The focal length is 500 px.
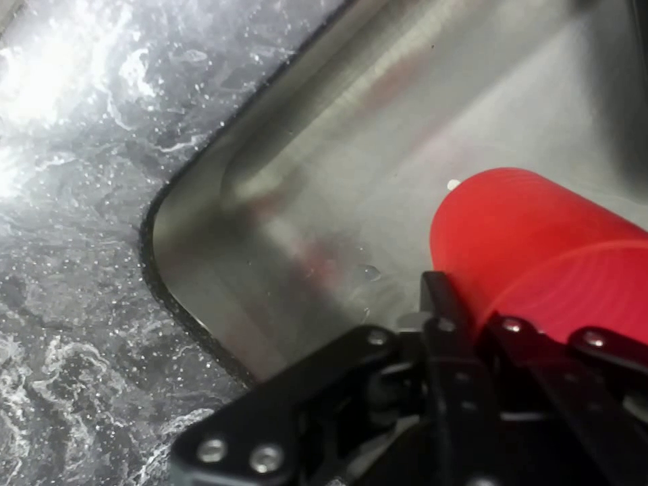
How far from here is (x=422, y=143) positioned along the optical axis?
33.2 cm

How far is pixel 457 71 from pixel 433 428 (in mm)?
275

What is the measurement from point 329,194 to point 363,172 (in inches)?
1.13

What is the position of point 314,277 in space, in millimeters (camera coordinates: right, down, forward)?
(-6, 25, 367)

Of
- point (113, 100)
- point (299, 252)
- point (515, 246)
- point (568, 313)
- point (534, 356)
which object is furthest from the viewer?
point (299, 252)

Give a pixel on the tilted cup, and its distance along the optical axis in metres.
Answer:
(530,219), 0.151 metres

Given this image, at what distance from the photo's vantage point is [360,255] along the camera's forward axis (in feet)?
1.198

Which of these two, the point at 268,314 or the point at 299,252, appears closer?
the point at 268,314

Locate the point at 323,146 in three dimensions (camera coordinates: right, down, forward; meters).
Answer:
(0.000, -0.065, 0.338)

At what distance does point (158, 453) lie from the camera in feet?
0.894

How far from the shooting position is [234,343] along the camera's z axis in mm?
270

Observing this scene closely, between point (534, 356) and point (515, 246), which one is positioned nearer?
point (534, 356)

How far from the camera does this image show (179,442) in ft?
0.287

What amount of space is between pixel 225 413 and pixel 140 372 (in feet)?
0.593

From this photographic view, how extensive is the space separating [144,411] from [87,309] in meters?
0.061

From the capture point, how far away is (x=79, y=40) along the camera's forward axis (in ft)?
0.658

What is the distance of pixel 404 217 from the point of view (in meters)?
0.351

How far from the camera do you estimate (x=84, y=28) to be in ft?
0.652
